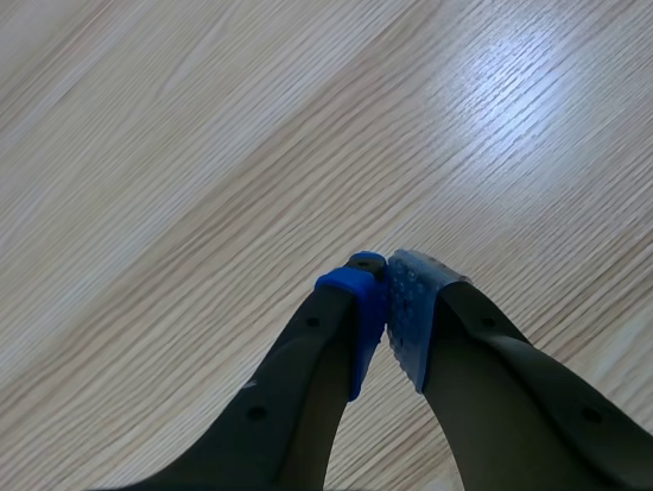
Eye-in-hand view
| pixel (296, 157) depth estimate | 22.6 cm |
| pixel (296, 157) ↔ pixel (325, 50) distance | 5.9 cm |
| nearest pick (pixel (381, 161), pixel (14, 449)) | Pixel (381, 161) |
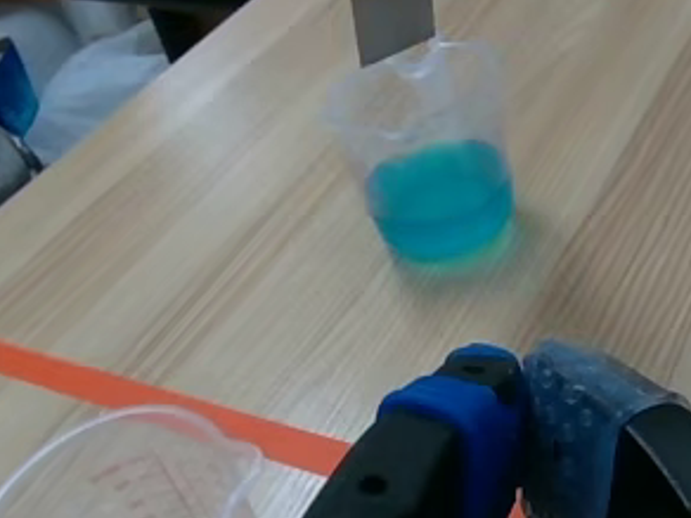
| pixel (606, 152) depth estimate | 53.7 cm |
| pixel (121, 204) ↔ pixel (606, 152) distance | 31.1 cm |
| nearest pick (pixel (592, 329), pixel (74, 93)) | Pixel (592, 329) |
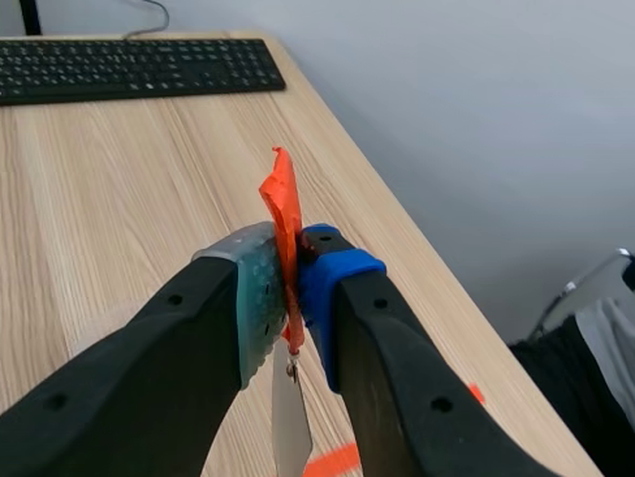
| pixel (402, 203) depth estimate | 100.5 cm |
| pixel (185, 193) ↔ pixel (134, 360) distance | 51.8 cm |
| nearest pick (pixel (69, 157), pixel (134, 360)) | Pixel (134, 360) |
